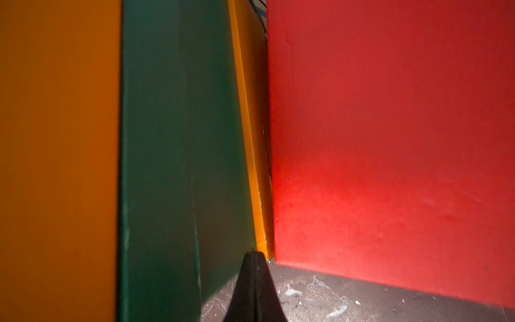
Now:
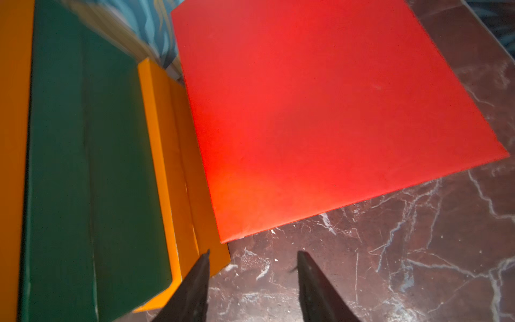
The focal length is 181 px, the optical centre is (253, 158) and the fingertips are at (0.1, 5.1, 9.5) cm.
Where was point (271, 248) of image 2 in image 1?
[351, 287]
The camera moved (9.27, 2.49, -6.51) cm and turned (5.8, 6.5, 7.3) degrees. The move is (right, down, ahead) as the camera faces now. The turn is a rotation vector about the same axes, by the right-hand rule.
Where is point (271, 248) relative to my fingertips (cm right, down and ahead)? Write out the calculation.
In image 1: (351, 287)
Lens distortion: small
With the camera's turn undone = (351, 287) rotated by (-5.8, -6.5, -7.3) degrees = (349, 295)
Shift in x = 349 - 271 = 78 px
Pixels from centre = 349 - 253 = 96 px
Depth = (focal length * move right - pixels from centre * move ahead) / shift = (181 * 9.27 - 96 * (-6.51)) / 78 = (1677.87 - (-624.96)) / 78 = 2302.83 / 78 = 29.5 cm
Right of the camera: about 2.9 cm
Down from the camera: about 13.7 cm
From the fingertips = (right, down, depth) - fingertips = (2.9, 13.7, 29.5) - (0.1, 5.1, 9.5) = (2.8, 8.6, 20.0) cm
Is that point where the fingertips would close? no
